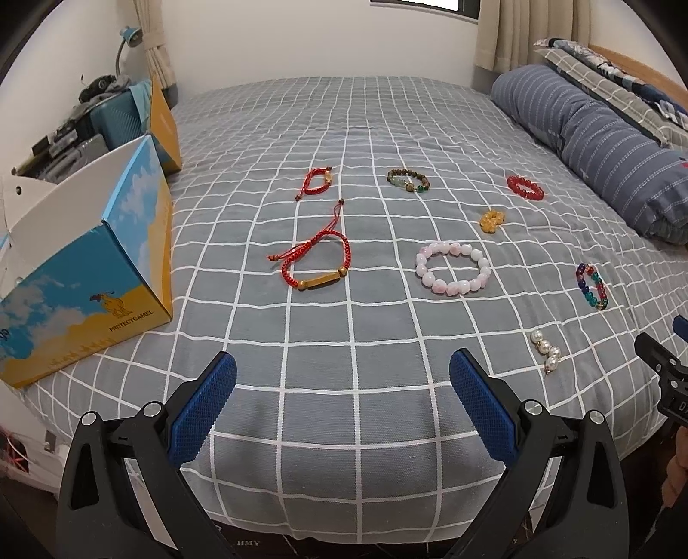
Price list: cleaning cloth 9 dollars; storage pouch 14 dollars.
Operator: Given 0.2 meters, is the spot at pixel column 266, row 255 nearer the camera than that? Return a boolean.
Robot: false
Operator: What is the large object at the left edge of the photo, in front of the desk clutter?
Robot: It is an open cardboard box with a blue and yellow printed design.
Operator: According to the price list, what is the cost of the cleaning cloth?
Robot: The cleaning cloth costs 9 dollars.
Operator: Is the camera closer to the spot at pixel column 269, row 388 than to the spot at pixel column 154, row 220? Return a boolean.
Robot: true
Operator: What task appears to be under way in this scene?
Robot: Picking up or sorting bracelets and other small jewellery
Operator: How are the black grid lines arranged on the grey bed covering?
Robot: The grid lines on the grey bed covering are white, not black.
